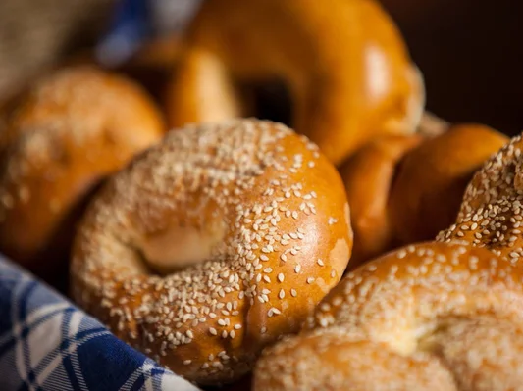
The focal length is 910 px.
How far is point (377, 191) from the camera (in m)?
0.34
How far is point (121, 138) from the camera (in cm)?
40.6
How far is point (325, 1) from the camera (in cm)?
38.8
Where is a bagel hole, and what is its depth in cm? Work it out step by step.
Pixel: (180, 248)
Edge pixels: (143, 258), (224, 235)
Span in the image = √((224 - 143)² + (258 - 235)²) = 84 px
Physical span ≈ 3.1 cm
Depth = focal length · physical span / span in the image = 910 · 3.1 / 84 = 33.6 cm
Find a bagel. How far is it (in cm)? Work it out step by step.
Pixel: (213, 245)
Edge pixels: (97, 316), (337, 172)
Span in the image = √((337 - 97)² + (316 - 172)²) = 280 px
Physical span ≈ 9.8 cm
Depth = focal length · physical span / span in the image = 910 · 9.8 / 280 = 31.9 cm
